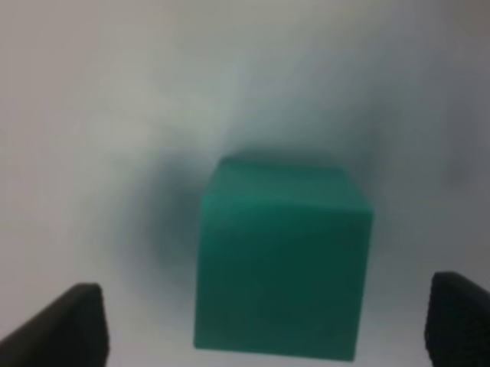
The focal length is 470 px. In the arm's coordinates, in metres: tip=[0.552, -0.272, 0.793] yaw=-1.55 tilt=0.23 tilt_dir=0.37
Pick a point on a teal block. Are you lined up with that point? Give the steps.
Teal block: at (282, 260)
Going straight down, the gripper lands at: (256, 300)
Error right in the image ≈ 0.006 m
Error up in the image ≈ 0.015 m
Image right, in the arm's axes = (cos(yaw), sin(yaw)) = (cos(-1.55), sin(-1.55)) = (0.021, -1.000)
Image up, in the arm's axes = (-sin(yaw), cos(yaw)) = (1.000, 0.021)
Move = error right * image right + error up * image up = 0.006 * (0.021, -1.000) + 0.015 * (1.000, 0.021) = (0.015, -0.006) m
New position = tip + move = (0.552, -0.272) + (0.015, -0.006) = (0.567, -0.278) m
Length of the move = sqrt(0.015^2 + (-0.006)^2) = 0.016 m
Lined up (within 0.02 m)? 0.016 < 0.02, so yes
